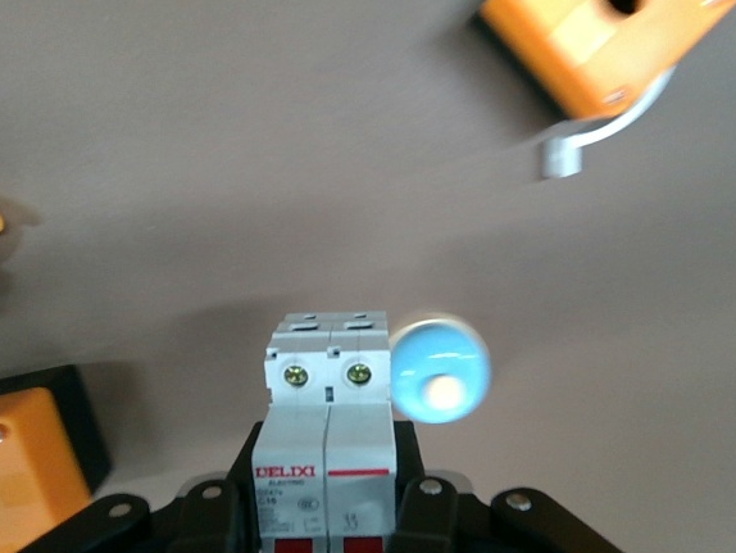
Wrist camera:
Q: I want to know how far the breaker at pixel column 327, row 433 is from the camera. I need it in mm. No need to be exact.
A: 130 millimetres
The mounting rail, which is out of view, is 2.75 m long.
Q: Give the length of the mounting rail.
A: 2.75 m.
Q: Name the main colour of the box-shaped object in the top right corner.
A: Orange.
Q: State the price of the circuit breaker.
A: The photo can't tell me what the circuit breaker cost.
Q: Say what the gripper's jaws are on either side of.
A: The gripper's jaws are on either side of the circuit breaker.
